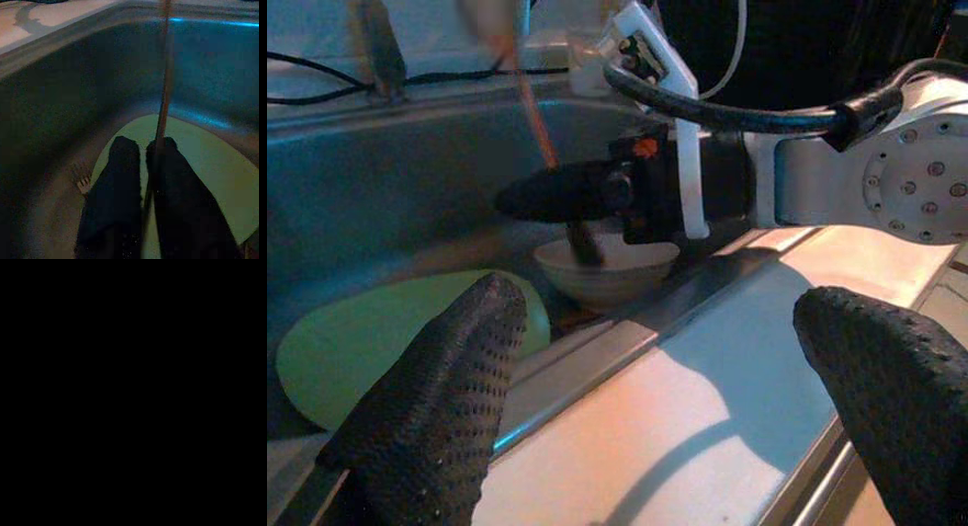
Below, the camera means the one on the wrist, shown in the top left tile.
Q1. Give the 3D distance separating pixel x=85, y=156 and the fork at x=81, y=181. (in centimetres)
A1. About 4 centimetres, straight-line.

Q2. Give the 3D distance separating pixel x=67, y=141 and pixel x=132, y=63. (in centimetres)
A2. About 15 centimetres, straight-line.

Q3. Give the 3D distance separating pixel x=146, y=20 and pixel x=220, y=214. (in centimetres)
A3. About 29 centimetres, straight-line.

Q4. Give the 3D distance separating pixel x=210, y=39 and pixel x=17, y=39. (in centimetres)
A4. About 24 centimetres, straight-line.

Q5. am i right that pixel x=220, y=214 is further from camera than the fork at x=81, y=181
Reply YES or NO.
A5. NO

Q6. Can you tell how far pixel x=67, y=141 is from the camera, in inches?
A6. It's roughly 12 inches from the lens.

